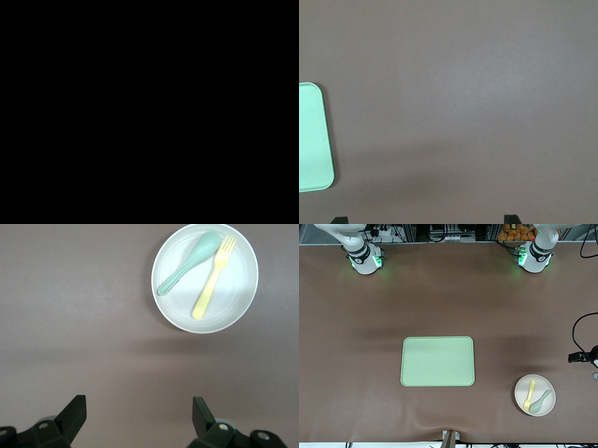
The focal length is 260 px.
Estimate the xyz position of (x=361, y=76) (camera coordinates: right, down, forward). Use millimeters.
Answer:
(-212, -86, 639)

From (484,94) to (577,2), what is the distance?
304mm

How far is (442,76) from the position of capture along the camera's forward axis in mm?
635

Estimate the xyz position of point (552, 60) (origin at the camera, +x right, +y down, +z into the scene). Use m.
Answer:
(0.245, -0.120, 0.629)

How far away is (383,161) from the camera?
2.098 feet

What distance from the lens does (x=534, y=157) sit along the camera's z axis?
24.86 inches

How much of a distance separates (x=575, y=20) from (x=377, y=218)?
67.5 centimetres

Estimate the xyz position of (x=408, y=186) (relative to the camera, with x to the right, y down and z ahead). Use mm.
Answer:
(-99, 183, 639)

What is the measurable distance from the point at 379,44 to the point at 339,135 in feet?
0.798

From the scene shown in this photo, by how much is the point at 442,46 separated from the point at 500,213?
1.412ft

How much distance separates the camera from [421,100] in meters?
0.636

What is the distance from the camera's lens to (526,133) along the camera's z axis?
2.072 ft

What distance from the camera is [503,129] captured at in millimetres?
633

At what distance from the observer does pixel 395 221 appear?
0.640 m

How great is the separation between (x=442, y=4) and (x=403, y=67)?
0.578 ft

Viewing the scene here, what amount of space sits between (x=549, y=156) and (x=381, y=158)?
40.7 cm

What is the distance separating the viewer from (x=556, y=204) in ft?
2.071

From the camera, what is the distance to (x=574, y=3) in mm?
627
